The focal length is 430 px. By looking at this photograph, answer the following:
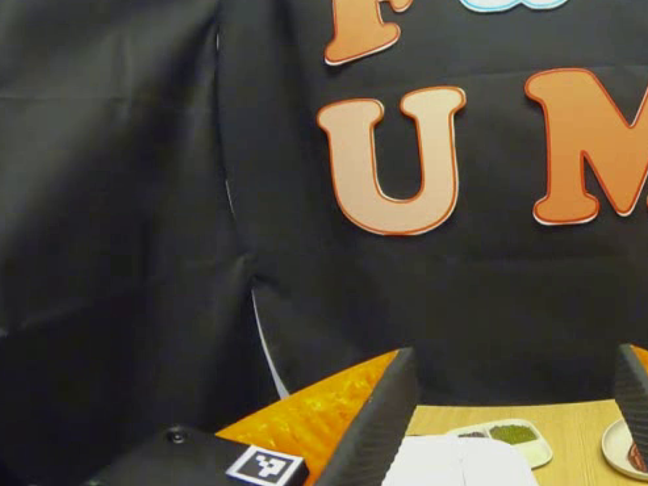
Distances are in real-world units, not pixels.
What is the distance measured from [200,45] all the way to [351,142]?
19.63 inches

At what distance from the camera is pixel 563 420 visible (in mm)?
591

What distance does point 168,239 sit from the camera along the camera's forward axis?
2.885 ft

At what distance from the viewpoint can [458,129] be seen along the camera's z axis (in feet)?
2.275

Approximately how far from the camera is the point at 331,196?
0.919m

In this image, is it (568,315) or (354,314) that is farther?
(354,314)

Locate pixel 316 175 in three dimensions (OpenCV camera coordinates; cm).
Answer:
(-2.1, -16.5, 93.0)

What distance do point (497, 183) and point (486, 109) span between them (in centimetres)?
15.1

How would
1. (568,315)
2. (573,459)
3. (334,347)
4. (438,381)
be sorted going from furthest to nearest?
(334,347)
(438,381)
(568,315)
(573,459)

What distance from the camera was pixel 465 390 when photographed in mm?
778

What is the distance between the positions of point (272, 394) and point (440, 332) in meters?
0.613

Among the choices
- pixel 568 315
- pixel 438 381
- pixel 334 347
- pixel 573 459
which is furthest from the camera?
pixel 334 347

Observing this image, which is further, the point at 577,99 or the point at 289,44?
the point at 289,44

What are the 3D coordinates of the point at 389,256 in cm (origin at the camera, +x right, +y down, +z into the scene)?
(12.8, 3.0, 81.9)

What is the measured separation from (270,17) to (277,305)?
780 mm

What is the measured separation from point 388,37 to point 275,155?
394mm

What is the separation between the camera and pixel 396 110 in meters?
0.761

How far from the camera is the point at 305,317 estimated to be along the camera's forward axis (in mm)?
1026

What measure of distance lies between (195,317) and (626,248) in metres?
0.891

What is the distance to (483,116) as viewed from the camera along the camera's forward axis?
2.170 feet

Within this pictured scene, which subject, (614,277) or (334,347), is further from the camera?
(334,347)

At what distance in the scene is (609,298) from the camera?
22.81 inches

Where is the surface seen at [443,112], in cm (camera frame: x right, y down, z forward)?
(20.8, -27.2, 71.2)
